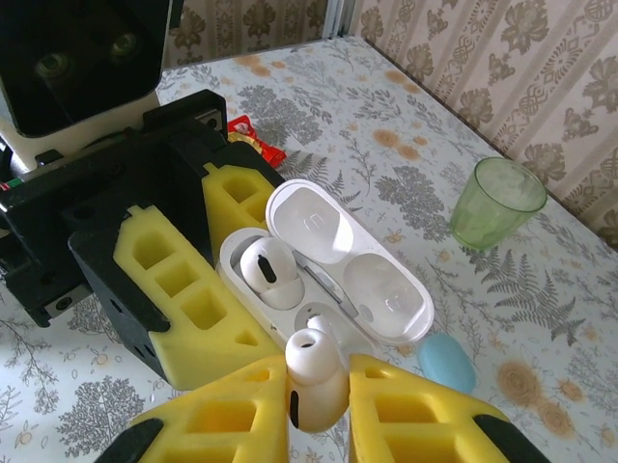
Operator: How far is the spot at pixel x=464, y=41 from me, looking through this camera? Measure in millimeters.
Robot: Depth: 599 millimeters.
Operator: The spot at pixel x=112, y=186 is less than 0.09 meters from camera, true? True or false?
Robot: false
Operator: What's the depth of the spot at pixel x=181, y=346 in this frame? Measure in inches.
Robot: The depth is 3.9 inches.
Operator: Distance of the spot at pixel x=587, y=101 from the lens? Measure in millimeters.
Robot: About 488 millimeters from the camera.
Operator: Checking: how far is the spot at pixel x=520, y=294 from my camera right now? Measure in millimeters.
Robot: Looks like 440 millimeters.
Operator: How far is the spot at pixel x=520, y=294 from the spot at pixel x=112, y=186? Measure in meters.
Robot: 0.453 meters
